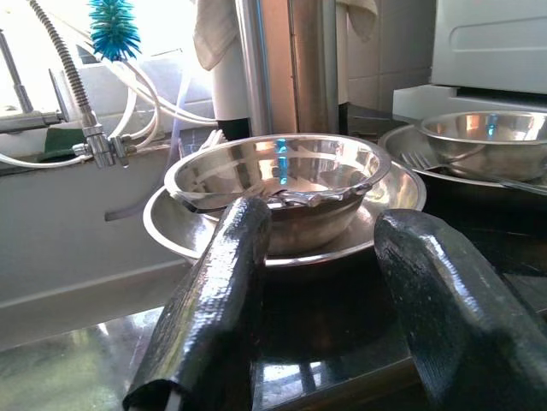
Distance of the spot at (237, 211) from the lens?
86 mm

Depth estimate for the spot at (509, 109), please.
422 mm

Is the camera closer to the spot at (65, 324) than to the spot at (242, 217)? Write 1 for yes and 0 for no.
0

